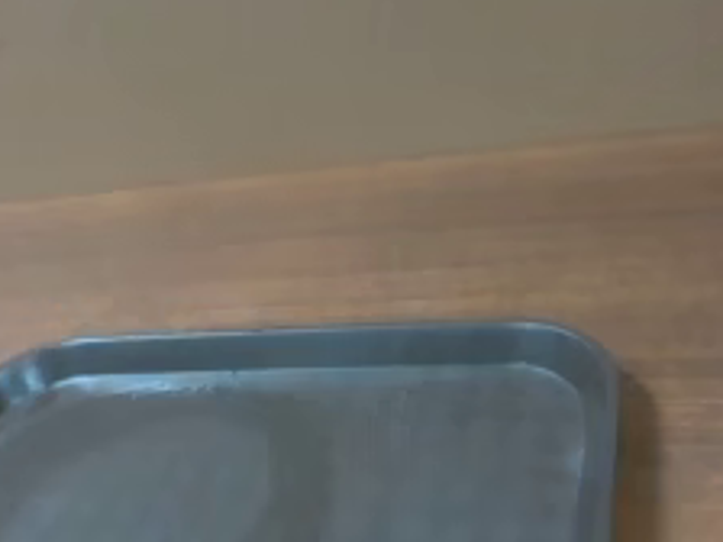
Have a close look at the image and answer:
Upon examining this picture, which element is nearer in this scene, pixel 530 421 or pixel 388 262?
pixel 530 421

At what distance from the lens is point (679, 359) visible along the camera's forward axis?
1.387 ft

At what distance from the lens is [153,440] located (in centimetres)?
44.7

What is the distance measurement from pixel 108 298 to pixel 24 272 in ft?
0.288

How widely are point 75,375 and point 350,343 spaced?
0.453 feet

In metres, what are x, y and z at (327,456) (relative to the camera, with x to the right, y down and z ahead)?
(-0.014, 0.072, 0.414)

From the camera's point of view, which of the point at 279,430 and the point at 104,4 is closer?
the point at 279,430

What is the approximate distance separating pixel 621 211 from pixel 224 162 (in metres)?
0.270

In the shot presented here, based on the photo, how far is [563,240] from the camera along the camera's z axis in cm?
52.2

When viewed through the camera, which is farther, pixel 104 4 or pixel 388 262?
pixel 104 4

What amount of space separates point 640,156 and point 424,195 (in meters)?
0.121

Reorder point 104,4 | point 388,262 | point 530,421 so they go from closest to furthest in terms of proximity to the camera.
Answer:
point 530,421 < point 388,262 < point 104,4

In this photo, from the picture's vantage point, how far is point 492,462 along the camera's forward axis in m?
0.390

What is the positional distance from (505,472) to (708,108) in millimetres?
301

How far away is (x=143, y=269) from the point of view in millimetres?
601

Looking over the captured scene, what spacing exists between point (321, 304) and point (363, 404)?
0.092m

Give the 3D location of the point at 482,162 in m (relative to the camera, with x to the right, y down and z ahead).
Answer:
(0.071, -0.065, 0.621)

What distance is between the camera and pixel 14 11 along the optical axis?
66.0 cm

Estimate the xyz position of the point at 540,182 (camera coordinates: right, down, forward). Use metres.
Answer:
(0.098, -0.050, 0.584)

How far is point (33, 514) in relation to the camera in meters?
0.421

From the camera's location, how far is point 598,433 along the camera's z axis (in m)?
0.384

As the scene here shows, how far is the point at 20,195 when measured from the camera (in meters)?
0.739

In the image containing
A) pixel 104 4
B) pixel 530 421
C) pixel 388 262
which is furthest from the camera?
pixel 104 4
